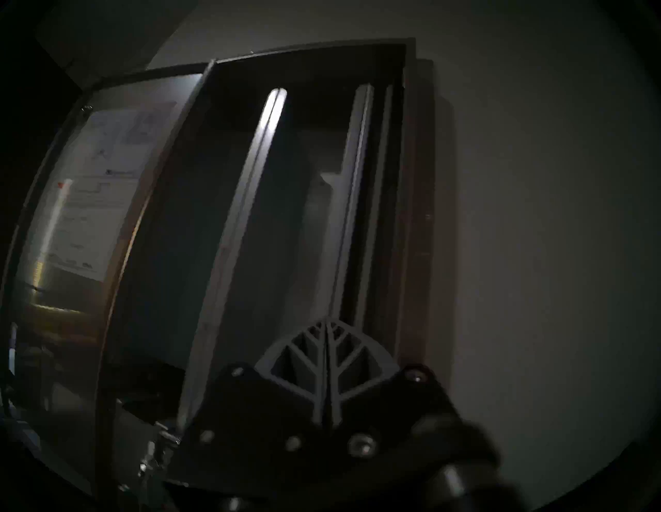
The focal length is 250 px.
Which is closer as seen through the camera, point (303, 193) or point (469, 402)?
point (469, 402)

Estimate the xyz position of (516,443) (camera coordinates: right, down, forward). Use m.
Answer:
(0.166, 0.166, 0.173)

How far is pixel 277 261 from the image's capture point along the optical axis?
0.323 metres

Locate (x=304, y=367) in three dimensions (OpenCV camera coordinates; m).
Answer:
(-0.008, 0.040, 0.086)

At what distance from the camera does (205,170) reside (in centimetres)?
35.1

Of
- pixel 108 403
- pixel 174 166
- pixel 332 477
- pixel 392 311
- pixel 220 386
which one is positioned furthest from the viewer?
pixel 174 166

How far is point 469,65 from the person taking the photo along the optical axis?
32.2 cm

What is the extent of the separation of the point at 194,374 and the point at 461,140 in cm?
37.7

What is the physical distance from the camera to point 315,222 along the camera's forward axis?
1.095ft

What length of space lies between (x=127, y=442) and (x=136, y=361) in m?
0.093

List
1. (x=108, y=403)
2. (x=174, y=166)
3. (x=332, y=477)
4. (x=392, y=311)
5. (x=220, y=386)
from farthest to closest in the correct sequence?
1. (x=174, y=166)
2. (x=108, y=403)
3. (x=392, y=311)
4. (x=220, y=386)
5. (x=332, y=477)

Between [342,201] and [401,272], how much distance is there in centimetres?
9.8

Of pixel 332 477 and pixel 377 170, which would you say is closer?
pixel 332 477

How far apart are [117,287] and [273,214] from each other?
19.3 cm

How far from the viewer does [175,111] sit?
32.7 cm

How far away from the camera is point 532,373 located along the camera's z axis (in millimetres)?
190

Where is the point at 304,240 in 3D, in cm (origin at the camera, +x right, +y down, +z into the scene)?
(-2.8, -1.7, 32.9)

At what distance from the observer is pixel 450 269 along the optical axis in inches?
9.17

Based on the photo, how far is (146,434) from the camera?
0.203 meters

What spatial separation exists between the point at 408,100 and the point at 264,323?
28.4cm

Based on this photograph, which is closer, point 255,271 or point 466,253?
point 466,253

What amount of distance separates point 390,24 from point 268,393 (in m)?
0.580

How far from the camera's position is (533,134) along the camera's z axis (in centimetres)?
26.6
